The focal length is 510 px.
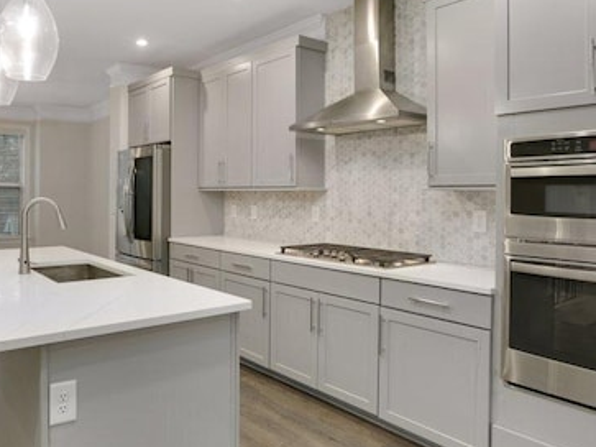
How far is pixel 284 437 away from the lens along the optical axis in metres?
2.79

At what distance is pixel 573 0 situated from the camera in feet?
7.06

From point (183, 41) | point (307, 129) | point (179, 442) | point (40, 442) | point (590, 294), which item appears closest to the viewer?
point (40, 442)

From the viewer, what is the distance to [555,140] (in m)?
2.21

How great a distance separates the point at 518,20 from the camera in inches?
90.9

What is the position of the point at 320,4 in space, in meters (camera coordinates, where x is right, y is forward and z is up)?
(0.15, 3.68, 1.60)

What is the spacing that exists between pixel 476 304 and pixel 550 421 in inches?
20.6

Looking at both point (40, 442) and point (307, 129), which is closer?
point (40, 442)

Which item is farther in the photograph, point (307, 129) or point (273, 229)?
point (273, 229)

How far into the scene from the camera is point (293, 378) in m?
3.40

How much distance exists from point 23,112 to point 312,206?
5785 mm

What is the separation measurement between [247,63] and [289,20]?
1.56 feet

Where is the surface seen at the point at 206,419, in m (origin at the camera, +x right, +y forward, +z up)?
(-0.35, 1.90, -0.73)

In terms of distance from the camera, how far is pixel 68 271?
285 cm

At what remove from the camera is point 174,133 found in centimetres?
452

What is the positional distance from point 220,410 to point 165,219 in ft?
9.33

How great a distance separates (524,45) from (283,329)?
215 centimetres

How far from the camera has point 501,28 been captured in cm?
236

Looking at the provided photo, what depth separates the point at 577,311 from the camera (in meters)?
2.20

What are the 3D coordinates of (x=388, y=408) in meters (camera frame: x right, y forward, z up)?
(0.46, 2.84, -0.98)

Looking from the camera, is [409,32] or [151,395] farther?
[409,32]

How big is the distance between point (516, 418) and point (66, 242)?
7.38 metres

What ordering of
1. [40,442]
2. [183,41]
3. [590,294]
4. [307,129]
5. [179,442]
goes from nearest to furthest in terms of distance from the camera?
[40,442] < [179,442] < [590,294] < [307,129] < [183,41]
